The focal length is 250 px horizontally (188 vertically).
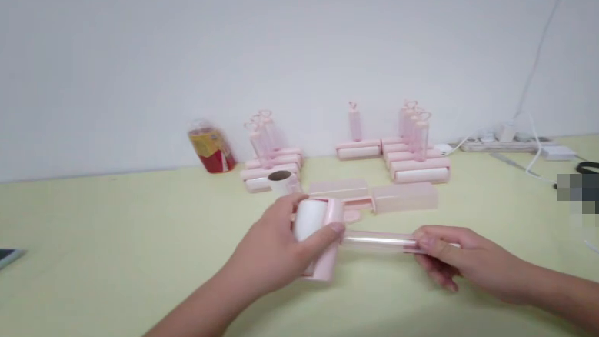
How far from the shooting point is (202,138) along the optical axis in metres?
0.653

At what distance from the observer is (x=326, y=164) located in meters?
0.906

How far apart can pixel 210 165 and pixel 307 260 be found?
0.526 metres

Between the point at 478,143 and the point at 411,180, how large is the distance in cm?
27.9

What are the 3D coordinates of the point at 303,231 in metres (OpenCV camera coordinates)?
(0.007, 0.095, 0.291)

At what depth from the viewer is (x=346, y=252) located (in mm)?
343

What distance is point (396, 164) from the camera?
0.473 metres

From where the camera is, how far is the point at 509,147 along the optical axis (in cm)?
53.5

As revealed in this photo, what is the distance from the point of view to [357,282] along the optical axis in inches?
11.88

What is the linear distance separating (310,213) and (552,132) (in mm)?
684

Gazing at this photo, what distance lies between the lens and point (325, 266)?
0.267 m

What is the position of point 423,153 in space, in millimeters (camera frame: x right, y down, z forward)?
(246, -38, 461)

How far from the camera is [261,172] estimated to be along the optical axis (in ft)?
1.818

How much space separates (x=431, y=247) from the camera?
228mm

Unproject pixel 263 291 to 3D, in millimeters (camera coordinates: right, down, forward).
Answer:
(-29, 141, 231)
